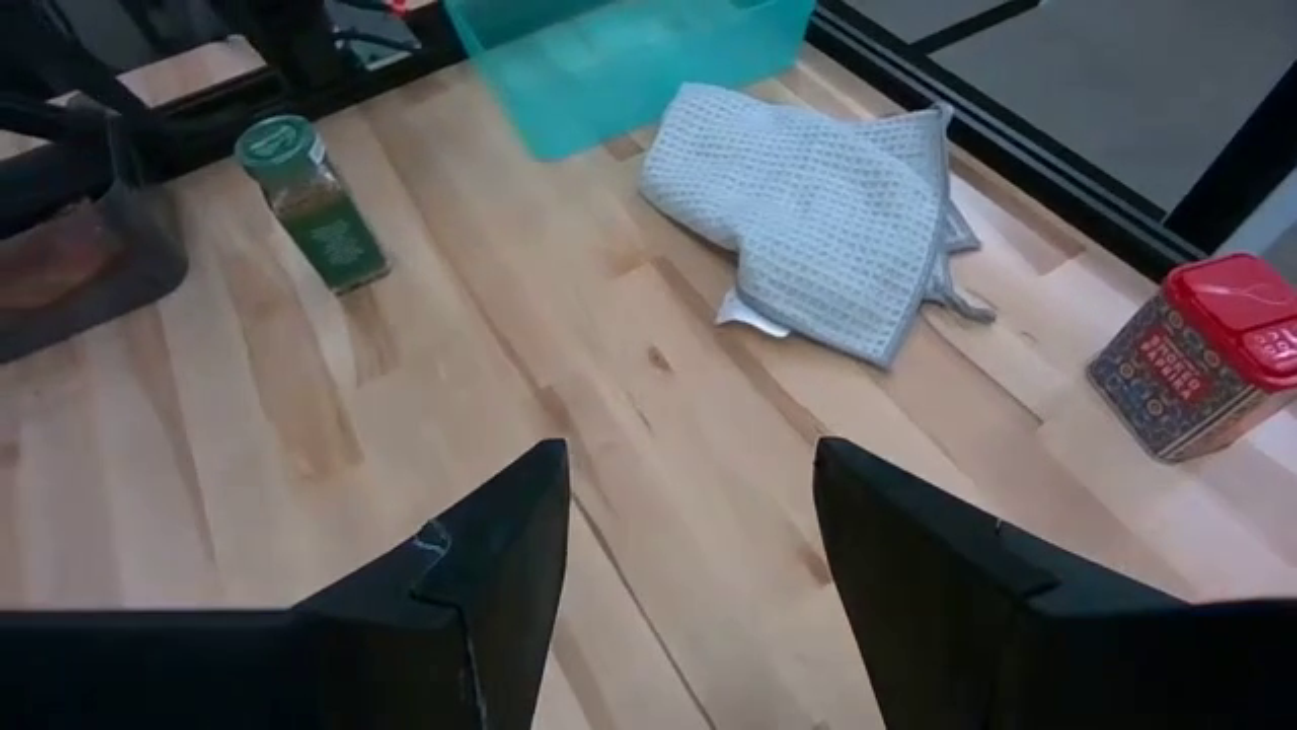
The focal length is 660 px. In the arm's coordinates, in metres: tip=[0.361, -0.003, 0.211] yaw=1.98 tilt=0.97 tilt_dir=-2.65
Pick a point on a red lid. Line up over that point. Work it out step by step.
Red lid: pixel (1231, 295)
Where the gripper would land: (729, 685)
Gap right in the picture ≈ 0.234 m
Gap up in the picture ≈ 0.142 m
Picture right, in the arm's axes = (cos(yaw), sin(yaw)) = (cos(1.98), sin(1.98)) = (-0.398, 0.917)
Picture up, in the arm's axes = (-sin(yaw), cos(yaw)) = (-0.917, -0.398)
Move = gap right · picture right + gap up · picture up = 0.234 · (-0.398, 0.917) + 0.142 · (-0.917, -0.398) = (-0.223, 0.158) m
New position = tip + move = (0.361, -0.003) + (-0.223, 0.158) = (0.138, 0.155) m
Distance to move = √((-0.223)² + 0.158²) = 0.273 m
Lined up already (within 0.02 m)? 0.273 ≥ 0.02, so no
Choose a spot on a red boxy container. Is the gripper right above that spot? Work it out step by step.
Red boxy container: pixel (1196, 368)
Where the gripper would land: (729, 685)
Gap right in the picture ≈ 0.223 m
Gap up in the picture ≈ 0.120 m
Picture right, in the arm's axes = (cos(yaw), sin(yaw)) = (cos(1.98), sin(1.98)) = (-0.398, 0.917)
Picture up, in the arm's axes = (-sin(yaw), cos(yaw)) = (-0.917, -0.398)
Move = gap right · picture right + gap up · picture up = 0.223 · (-0.398, 0.917) + 0.120 · (-0.917, -0.398) = (-0.199, 0.157) m
New position = tip + move = (0.361, -0.003) + (-0.199, 0.157) = (0.162, 0.154) m
Distance to move = √((-0.199)² + 0.157²) = 0.253 m
Lined up (within 0.02 m)? 0.253 ≥ 0.02, so no
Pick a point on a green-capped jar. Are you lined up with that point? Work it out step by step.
Green-capped jar: pixel (280, 155)
Where the gripper would land: (729, 685)
Gap right in the picture ≈ -0.227 m
Gap up in the picture ≈ 0.251 m
Picture right, in the arm's axes = (cos(yaw), sin(yaw)) = (cos(1.98), sin(1.98)) = (-0.398, 0.917)
Picture up, in the arm's axes = (-sin(yaw), cos(yaw)) = (-0.917, -0.398)
Move = gap right · picture right + gap up · picture up = -0.227 · (-0.398, 0.917) + 0.251 · (-0.917, -0.398) = (-0.140, -0.308) m
New position = tip + move = (0.361, -0.003) + (-0.140, -0.308) = (0.221, -0.311) m
Distance to move = √((-0.140)² + (-0.308)²) = 0.338 m
Lined up (within 0.02 m)? 0.338 ≥ 0.02, so no
